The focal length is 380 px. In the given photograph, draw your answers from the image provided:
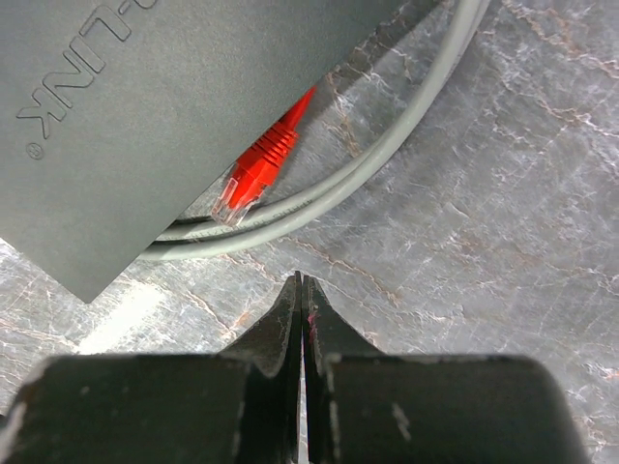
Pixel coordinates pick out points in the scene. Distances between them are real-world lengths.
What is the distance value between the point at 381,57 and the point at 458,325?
131mm

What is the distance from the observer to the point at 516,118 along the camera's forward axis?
0.145m

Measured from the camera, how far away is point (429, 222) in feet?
0.537

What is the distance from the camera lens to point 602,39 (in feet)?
0.437

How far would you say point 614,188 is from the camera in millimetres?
157

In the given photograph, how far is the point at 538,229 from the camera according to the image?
165 millimetres

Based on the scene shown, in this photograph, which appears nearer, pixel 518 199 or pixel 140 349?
pixel 518 199

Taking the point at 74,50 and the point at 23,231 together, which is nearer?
the point at 74,50

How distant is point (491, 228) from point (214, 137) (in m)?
0.123

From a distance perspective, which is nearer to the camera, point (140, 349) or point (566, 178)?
point (566, 178)

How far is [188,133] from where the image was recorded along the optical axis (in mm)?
116

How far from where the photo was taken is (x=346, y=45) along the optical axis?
109 millimetres

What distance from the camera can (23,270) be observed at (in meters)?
0.172

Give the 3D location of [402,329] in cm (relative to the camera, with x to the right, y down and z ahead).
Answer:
(4.7, 4.8, 18.8)

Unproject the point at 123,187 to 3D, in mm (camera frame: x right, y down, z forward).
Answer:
(-60, -15, 123)

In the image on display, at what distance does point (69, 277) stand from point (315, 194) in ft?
0.317

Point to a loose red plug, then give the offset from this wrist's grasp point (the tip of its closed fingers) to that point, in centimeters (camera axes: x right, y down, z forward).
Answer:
[256, 176], offset (-1.6, -4.1, -1.2)

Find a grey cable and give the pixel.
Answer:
(377, 156)

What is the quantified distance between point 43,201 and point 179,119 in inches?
2.19
